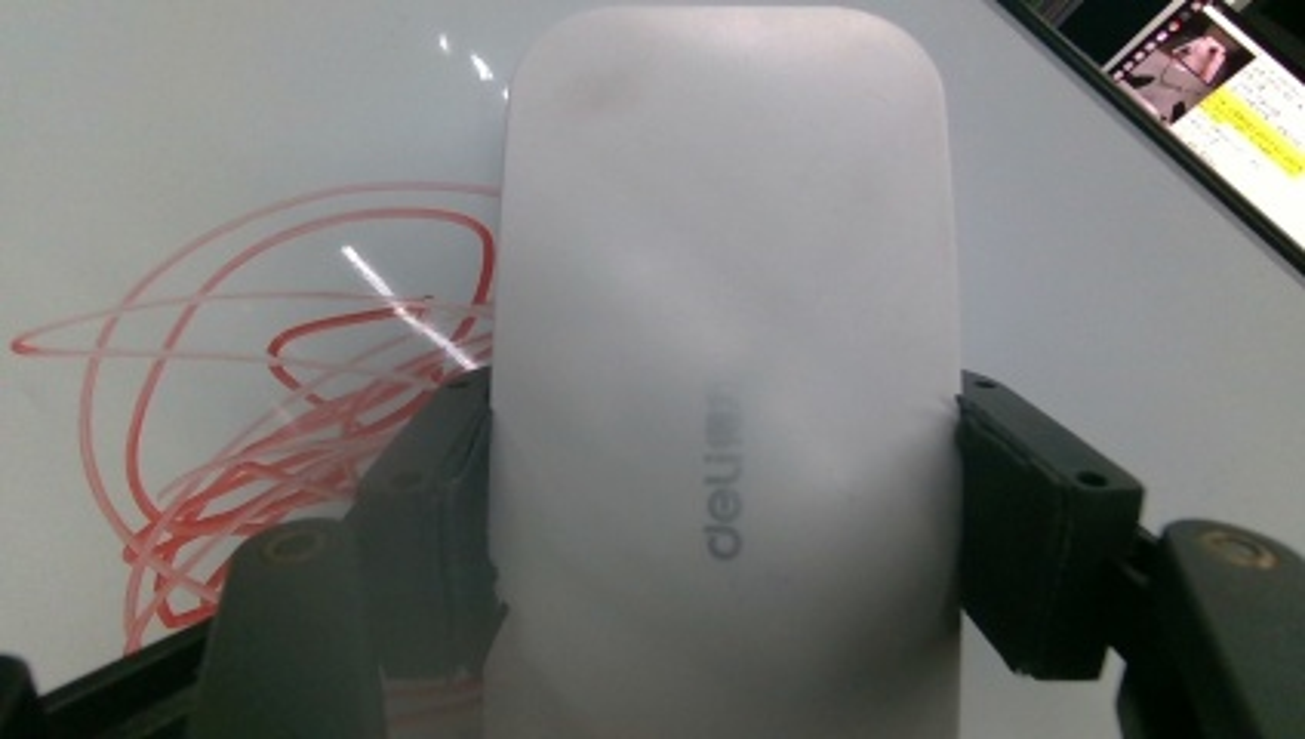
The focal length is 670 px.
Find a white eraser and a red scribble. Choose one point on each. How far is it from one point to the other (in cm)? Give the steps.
White eraser: at (727, 469), depth ~ 8.2 cm
Red scribble: at (287, 469), depth ~ 11.4 cm
Offset in the image plane ~ 7.2 cm
Depth offset = 11.4 - 8.2 = 3.2 cm
Distance = sqrt(offset in the image plane**2 + depth offset**2) = sqrt(7.2**2 + 3.2**2) = 7.9 cm
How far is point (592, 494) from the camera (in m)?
0.083
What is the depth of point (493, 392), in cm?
8.6
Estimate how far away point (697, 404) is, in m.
0.083
